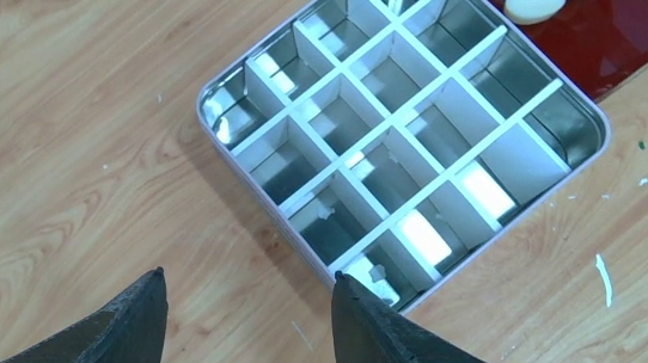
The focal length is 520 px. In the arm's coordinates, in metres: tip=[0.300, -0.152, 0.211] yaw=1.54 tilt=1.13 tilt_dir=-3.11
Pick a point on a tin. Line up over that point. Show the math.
Tin: at (393, 121)
Going straight down, the gripper lands at: (288, 320)
Gap right in the image ~ 0.067 m
Gap up in the image ~ 0.114 m
Image right, in the arm's axes = (cos(yaw), sin(yaw)) = (cos(1.54), sin(1.54)) = (0.031, 1.000)
Image up, in the arm's axes = (-sin(yaw), cos(yaw)) = (-1.000, 0.031)
Move = gap right * image right + gap up * image up = 0.067 * (0.031, 1.000) + 0.114 * (-1.000, 0.031) = (-0.112, 0.071) m
Goal = tip + move = (0.300, -0.152) + (-0.112, 0.071) = (0.188, -0.081) m
Length of the move = sqrt((-0.112)**2 + 0.071**2) = 0.133 m
Lined up already (within 0.02 m)? 0.133 >= 0.02, so no
